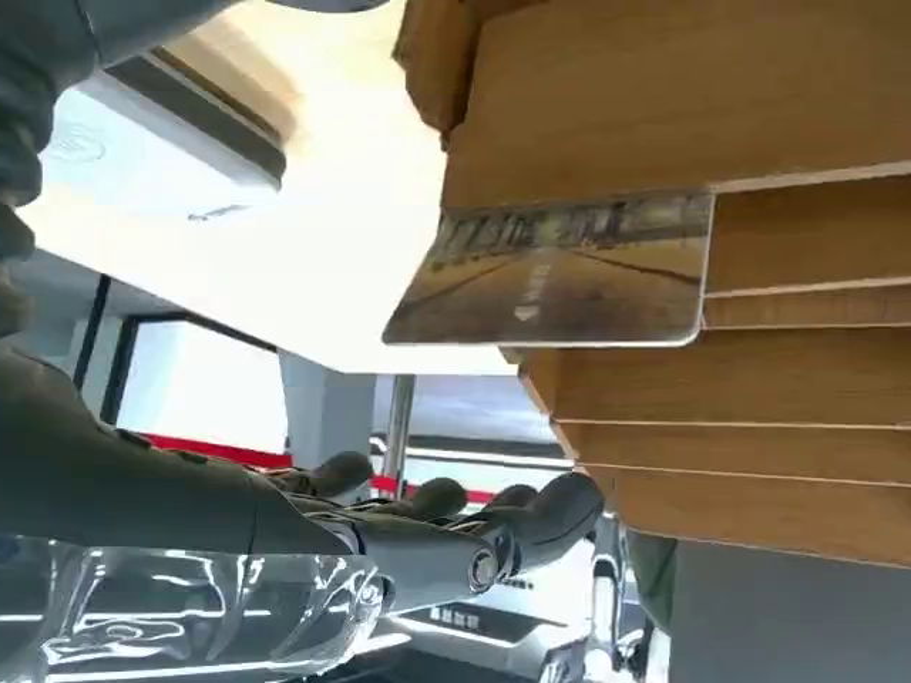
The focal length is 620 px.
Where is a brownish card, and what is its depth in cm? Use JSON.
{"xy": [557, 272], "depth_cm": 11.1}
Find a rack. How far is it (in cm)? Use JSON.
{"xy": [812, 400], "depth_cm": 15.9}
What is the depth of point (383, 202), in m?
0.316
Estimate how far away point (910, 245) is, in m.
0.116
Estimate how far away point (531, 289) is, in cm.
11.0
